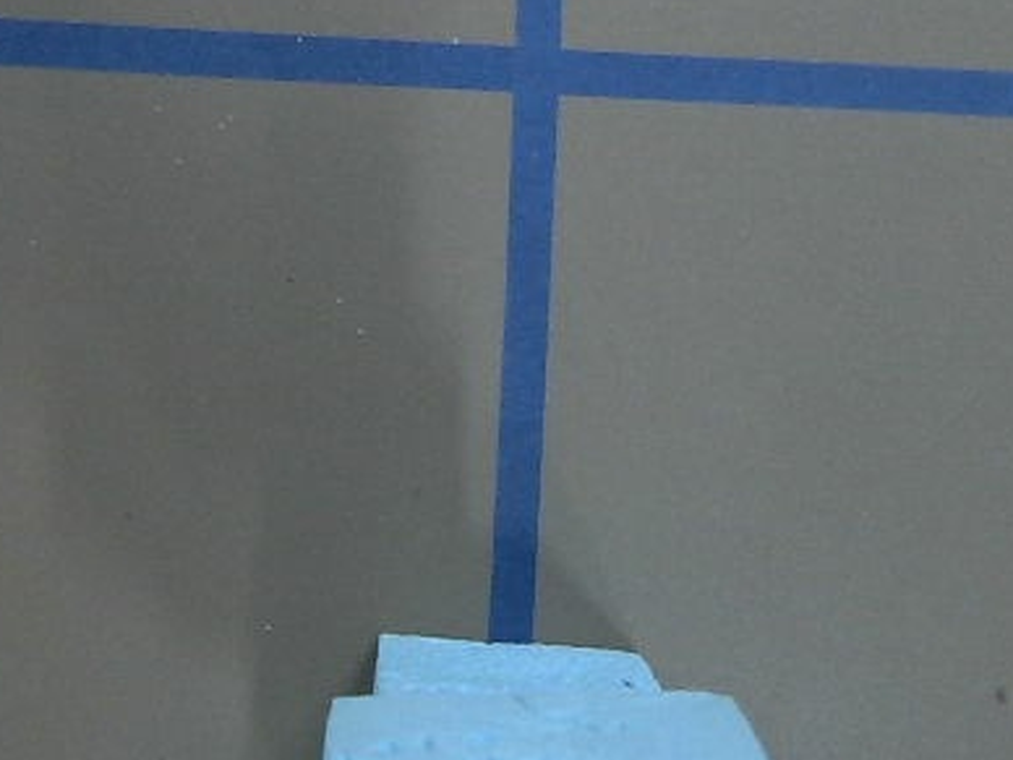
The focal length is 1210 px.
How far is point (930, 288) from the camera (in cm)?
27.2
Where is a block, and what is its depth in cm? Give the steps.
Pixel: (413, 662)
Edge pixels: (377, 664), (646, 664)
Apparent size = 646 - 377 = 269 px
True size ≈ 5.9 cm
Distance = focal length × true size / apparent size = 1210 × 5.9 / 269 = 26.5 cm
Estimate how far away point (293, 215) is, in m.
0.26
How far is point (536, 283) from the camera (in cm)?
26.7
